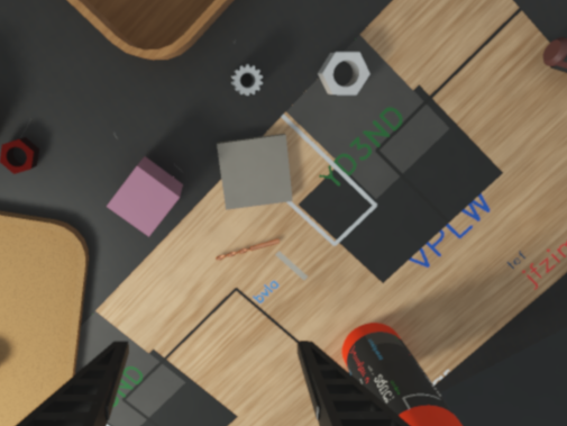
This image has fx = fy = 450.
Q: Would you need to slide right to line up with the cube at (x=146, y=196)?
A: no
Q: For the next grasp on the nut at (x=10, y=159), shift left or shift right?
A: left
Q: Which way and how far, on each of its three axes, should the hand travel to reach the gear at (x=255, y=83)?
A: right by 3.2 cm, up by 9.0 cm and forward by 20.1 cm
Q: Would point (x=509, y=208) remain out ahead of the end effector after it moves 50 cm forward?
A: no
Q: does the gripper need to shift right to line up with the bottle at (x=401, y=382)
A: yes
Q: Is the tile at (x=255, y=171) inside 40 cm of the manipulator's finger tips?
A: yes
